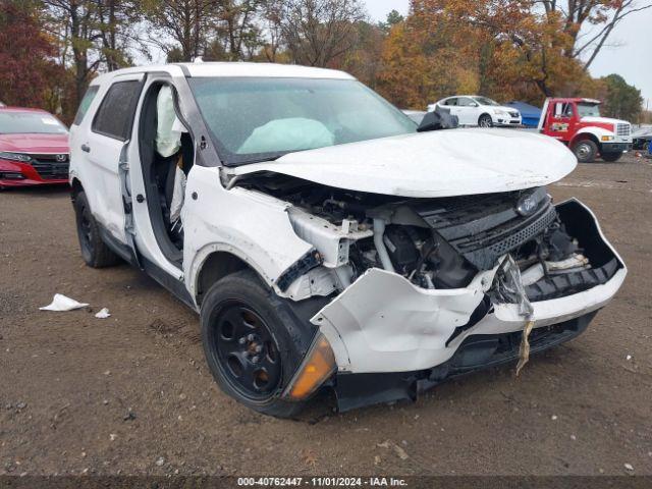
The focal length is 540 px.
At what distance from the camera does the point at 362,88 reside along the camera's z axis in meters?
4.20

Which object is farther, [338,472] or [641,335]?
[641,335]

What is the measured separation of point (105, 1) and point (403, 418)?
21.2 meters

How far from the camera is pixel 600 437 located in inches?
103

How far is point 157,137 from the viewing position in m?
3.88

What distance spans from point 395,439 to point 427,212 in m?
1.11

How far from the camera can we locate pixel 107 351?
3504 millimetres

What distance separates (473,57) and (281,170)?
29.7 m

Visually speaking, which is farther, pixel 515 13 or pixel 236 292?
pixel 515 13

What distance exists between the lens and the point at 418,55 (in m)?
33.7

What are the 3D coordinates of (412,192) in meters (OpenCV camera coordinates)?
(0.35, -0.21, 2.20)

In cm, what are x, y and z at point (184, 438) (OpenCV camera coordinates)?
(-69, 94, 262)

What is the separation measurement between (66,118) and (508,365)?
22.8 metres

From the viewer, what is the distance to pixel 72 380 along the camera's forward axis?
10.3 ft

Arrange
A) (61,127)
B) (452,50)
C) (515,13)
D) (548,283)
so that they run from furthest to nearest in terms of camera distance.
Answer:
1. (452,50)
2. (515,13)
3. (61,127)
4. (548,283)

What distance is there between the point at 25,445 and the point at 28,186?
833cm

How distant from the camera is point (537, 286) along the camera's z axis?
2807 millimetres

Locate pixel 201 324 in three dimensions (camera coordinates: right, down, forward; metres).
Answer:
(-0.69, 0.44, 2.97)

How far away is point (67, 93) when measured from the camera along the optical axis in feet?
71.9

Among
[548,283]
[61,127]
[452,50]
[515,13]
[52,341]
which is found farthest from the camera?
[452,50]

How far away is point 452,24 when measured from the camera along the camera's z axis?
27859mm

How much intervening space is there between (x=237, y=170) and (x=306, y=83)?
1.32 meters

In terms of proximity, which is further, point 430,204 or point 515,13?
point 515,13
